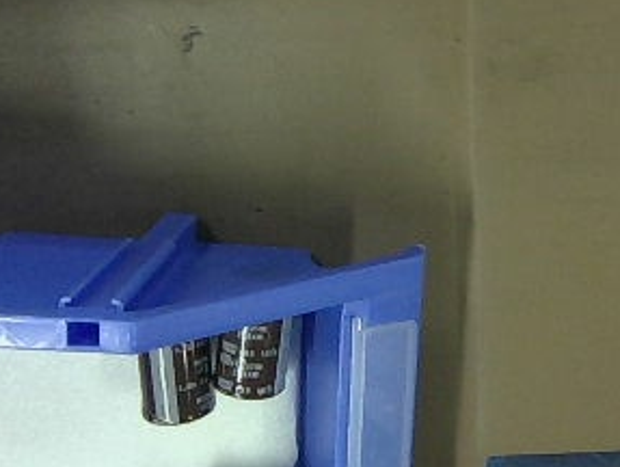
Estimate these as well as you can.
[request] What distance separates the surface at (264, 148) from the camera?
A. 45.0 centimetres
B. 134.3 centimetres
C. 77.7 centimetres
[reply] A
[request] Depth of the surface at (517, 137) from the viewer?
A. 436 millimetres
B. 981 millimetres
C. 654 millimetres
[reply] A
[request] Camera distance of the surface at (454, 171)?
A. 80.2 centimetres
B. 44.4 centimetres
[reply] B
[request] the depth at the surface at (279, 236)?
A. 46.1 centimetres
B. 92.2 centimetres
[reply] A
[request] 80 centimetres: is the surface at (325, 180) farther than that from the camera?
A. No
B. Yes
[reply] A
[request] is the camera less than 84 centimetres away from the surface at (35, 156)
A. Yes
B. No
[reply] A
